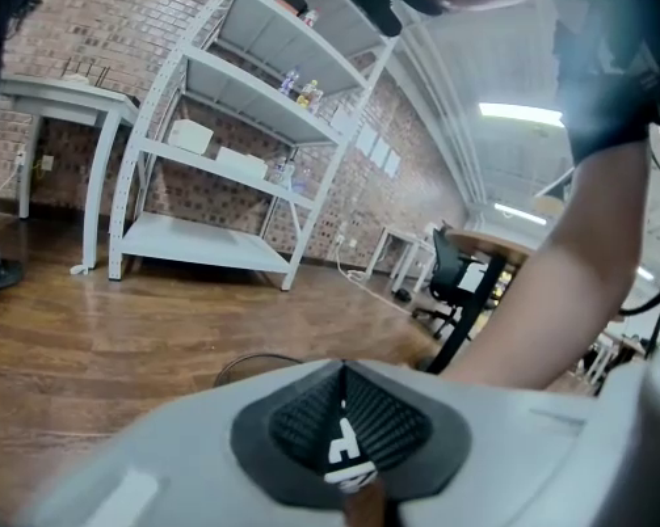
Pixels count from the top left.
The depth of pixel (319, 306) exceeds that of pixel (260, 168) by 34.2 centimetres.
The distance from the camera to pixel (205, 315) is 74.2 centimetres.
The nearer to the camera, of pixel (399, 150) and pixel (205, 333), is pixel (205, 333).
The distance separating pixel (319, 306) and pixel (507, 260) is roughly 105.3 centimetres.
